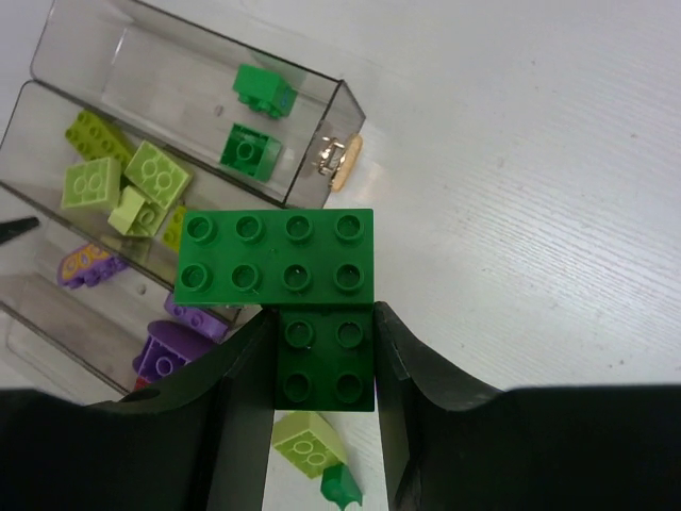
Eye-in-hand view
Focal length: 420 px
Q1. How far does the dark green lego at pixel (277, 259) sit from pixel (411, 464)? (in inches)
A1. 3.1

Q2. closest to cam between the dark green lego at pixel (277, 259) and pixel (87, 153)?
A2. dark green lego at pixel (277, 259)

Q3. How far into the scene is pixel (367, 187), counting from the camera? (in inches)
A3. 11.6

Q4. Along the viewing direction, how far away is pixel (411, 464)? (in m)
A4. 0.066

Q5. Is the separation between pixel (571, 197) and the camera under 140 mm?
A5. No.

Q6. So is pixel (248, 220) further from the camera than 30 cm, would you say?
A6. No.

